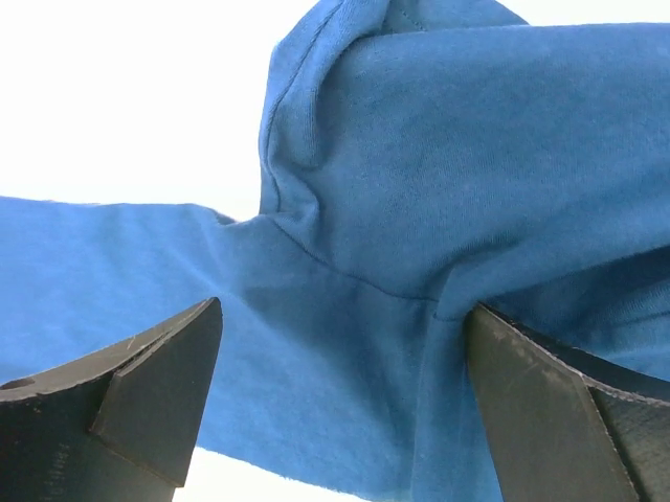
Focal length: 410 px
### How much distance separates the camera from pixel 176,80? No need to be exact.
17cm

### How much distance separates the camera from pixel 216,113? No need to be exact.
16cm

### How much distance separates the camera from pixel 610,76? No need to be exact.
11cm

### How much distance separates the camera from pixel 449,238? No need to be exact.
13cm

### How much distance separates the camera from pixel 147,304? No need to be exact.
19cm

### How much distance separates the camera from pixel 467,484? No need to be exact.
15cm

